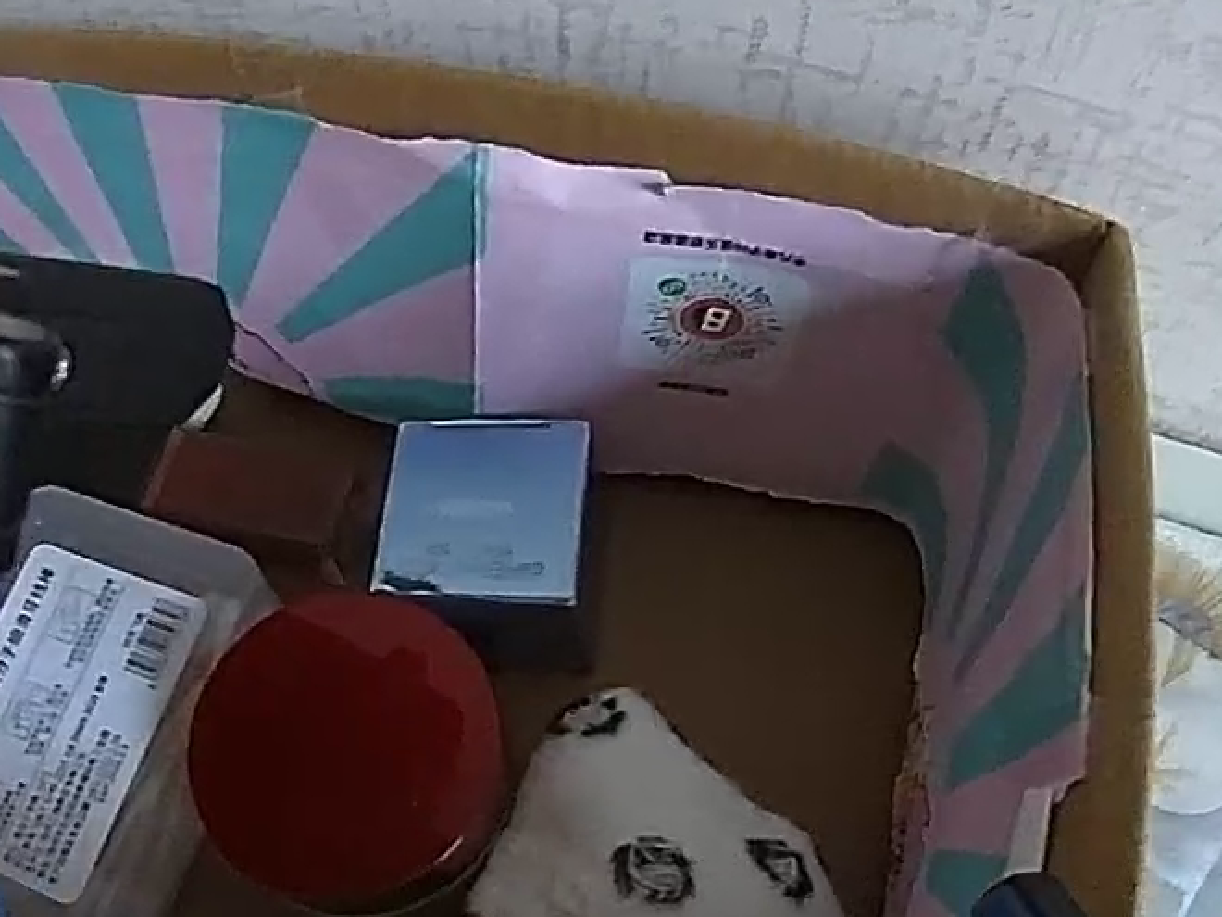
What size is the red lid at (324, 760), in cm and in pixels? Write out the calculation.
Physical size: about 5.0 cm
Opposite edges: (205, 831), (483, 667)
Size in the image = sqrt((483 - 205)^2 + (831 - 667)^2) = 323 px
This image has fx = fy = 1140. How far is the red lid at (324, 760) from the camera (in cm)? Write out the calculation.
Depth = focal length * physical size / size in the image = 1140 * 5.0 / 323 = 17.6 cm
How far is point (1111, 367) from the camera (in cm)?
13.2
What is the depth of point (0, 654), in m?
0.19
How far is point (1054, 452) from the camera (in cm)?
14.4
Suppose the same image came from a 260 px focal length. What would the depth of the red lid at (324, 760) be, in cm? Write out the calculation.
Depth = focal length * physical size / size in the image = 260 * 5.0 / 323 = 4.0 cm
